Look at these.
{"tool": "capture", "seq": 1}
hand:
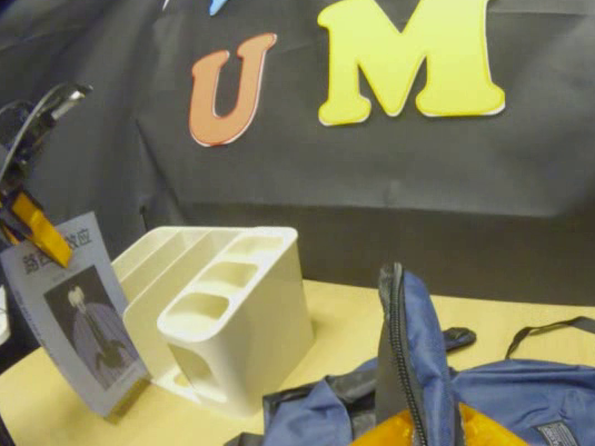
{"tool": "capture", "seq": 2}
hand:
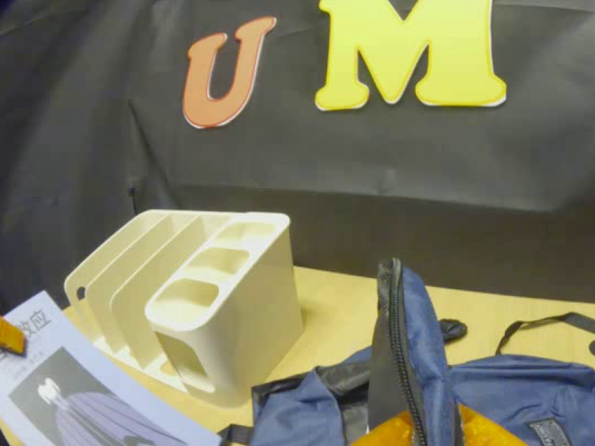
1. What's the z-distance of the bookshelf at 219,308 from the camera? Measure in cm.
36.0 cm.
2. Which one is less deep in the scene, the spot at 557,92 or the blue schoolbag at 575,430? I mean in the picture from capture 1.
The blue schoolbag at 575,430.
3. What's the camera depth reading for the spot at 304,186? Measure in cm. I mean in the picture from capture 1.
73.7 cm.
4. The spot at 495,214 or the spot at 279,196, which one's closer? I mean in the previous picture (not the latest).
The spot at 495,214.
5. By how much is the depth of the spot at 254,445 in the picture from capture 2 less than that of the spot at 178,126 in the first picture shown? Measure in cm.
72.5 cm.
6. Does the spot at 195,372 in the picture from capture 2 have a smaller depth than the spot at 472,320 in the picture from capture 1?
Yes.
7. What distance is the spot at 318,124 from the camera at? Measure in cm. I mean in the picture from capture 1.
69.8 cm.
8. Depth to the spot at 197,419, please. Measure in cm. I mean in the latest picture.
37.2 cm.
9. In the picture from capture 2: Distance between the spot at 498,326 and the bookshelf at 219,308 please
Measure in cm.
39.5 cm.
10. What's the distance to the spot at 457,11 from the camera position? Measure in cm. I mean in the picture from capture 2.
47.2 cm.
